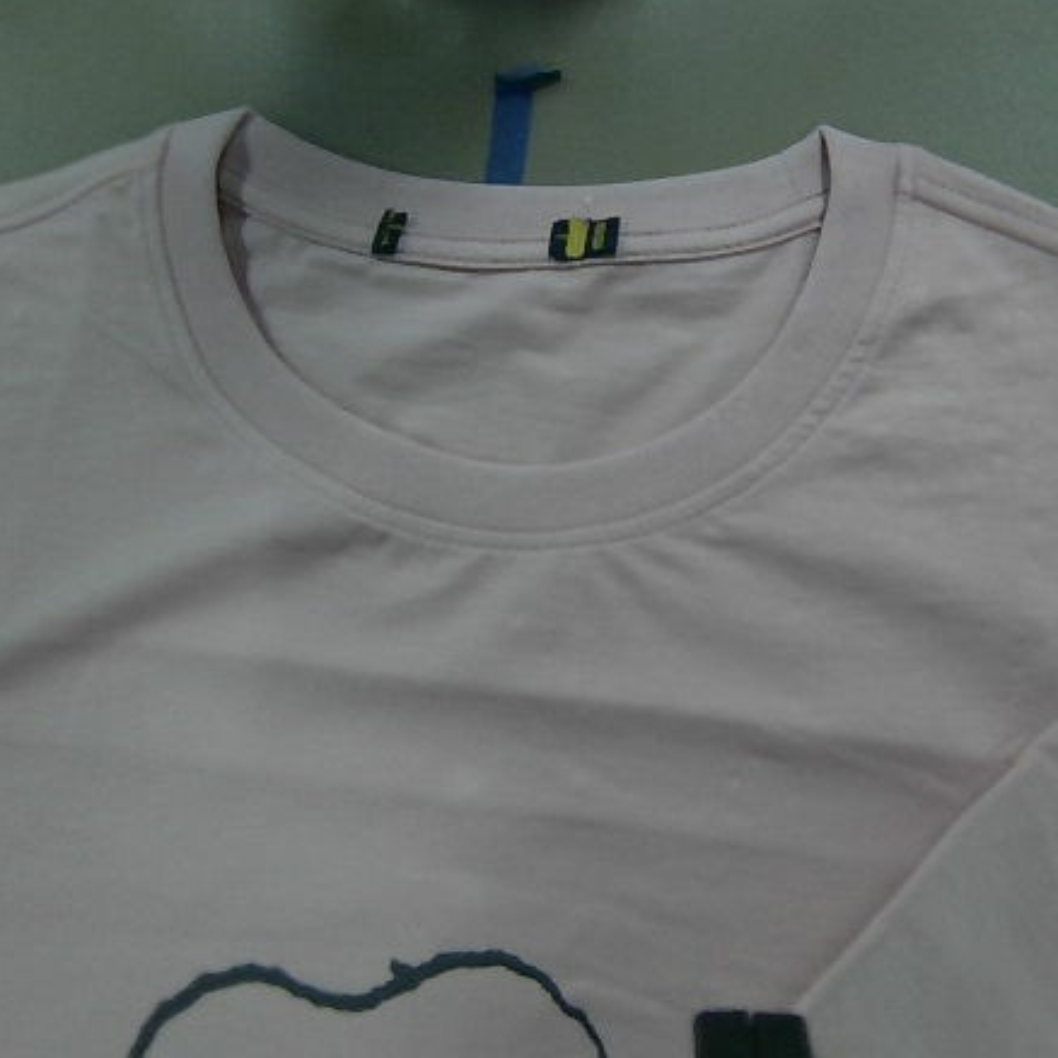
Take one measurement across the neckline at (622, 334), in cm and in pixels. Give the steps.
True size ~ 17.2 cm
Opposite edges: (182, 320), (870, 342)
Apparent size = sqrt((870 - 182)**2 + (342 - 320)**2) = 688 px
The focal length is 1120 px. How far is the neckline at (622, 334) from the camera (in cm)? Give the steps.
Depth = focal length * true size / apparent size = 1120 * 17.2 / 688 = 28.0 cm
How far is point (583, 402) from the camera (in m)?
0.26
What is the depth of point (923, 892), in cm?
22.1
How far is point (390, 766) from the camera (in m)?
0.24
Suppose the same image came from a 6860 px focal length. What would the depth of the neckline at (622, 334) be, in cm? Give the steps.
Depth = focal length * true size / apparent size = 6860 * 17.2 / 688 = 171.5 cm
